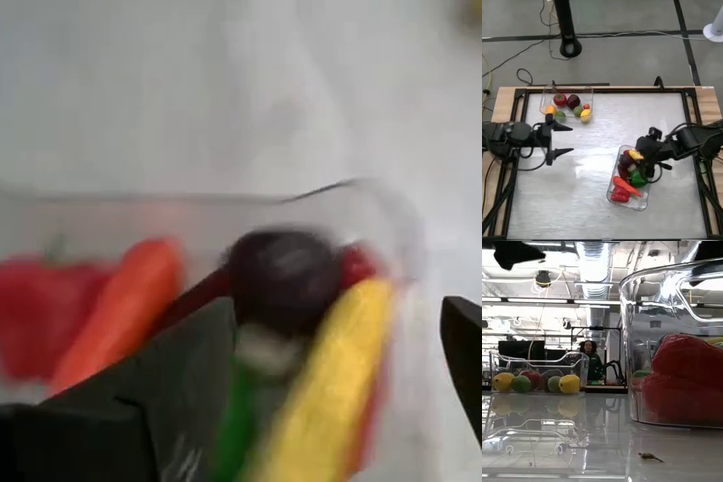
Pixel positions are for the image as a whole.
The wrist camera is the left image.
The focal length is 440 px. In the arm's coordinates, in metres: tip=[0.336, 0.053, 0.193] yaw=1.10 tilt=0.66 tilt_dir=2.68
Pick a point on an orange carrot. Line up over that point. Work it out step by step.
Orange carrot: pixel (126, 308)
Where the gripper would land: (311, 354)
Gap right in the picture ≈ -0.099 m
Gap up in the picture ≈ 0.019 m
Picture right, in the arm's axes = (cos(yaw), sin(yaw)) = (cos(1.10), sin(1.10)) = (0.454, 0.891)
Picture up, in the arm's axes = (-sin(yaw), cos(yaw)) = (-0.891, 0.454)
Move = gap right × picture right + gap up × picture up = -0.099 × (0.454, 0.891) + 0.019 × (-0.891, 0.454) = (-0.062, -0.080) m
Goal = tip + move = (0.336, 0.053) + (-0.062, -0.080) = (0.274, -0.027) m
Length of the move = √((-0.062)² + (-0.080)²) = 0.101 m
Lined up to begin with (within 0.02 m)? 0.101 ≥ 0.02, so no
